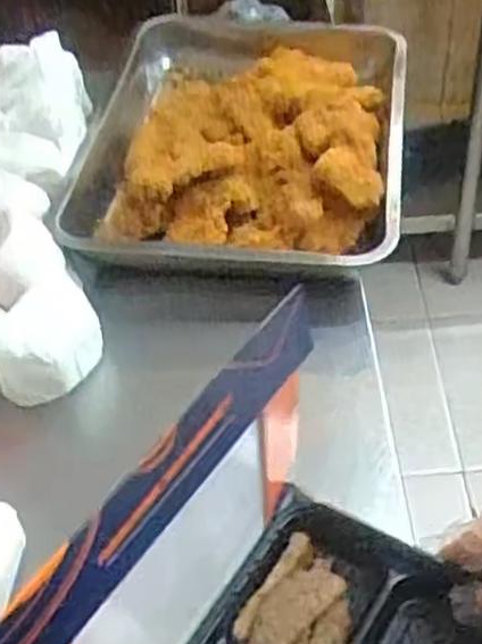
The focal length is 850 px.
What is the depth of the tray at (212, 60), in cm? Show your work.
Endpoints: (57, 207), (402, 207)
Actual size ≈ 32.8 cm
Size in pixels = 402 - 57 = 345 px
Distance from the camera = focal length · actual size / size in pixels = 850 · 32.8 / 345 = 80.8 cm
